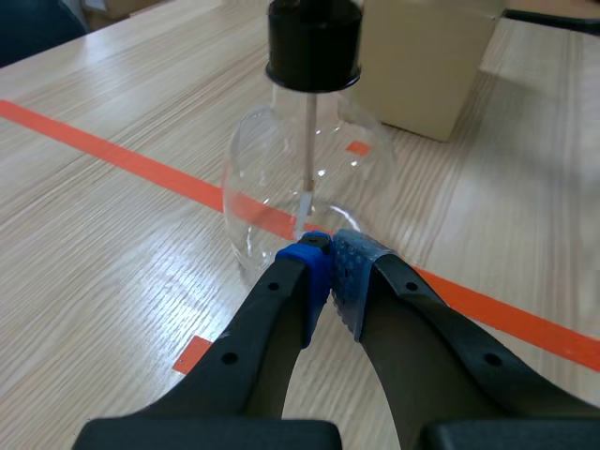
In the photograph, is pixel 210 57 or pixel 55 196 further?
pixel 210 57

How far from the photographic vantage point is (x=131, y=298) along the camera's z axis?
0.685 feet

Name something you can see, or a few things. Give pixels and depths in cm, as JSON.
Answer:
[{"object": "black stopper", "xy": [313, 42], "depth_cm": 13.1}, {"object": "thin rod", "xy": [307, 140], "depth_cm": 15.6}]

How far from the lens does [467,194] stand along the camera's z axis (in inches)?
10.98

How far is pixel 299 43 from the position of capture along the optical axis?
0.132 metres

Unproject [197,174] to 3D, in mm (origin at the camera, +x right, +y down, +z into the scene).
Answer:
(-81, -44, 283)

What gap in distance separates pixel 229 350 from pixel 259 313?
0.53 inches

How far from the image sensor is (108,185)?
10.70 inches

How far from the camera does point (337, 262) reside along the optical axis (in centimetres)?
12.8

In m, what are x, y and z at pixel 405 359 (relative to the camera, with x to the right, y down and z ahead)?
(0.026, 0.032, 0.093)

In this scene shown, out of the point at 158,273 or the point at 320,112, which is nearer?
the point at 320,112

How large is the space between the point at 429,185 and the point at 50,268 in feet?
0.872

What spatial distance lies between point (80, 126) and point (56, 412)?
0.819 ft

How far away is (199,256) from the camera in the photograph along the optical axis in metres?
0.230

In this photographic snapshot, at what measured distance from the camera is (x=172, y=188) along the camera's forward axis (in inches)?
10.66

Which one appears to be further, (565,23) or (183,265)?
(565,23)

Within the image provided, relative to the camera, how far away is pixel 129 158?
293mm

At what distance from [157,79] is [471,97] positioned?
32.9 cm
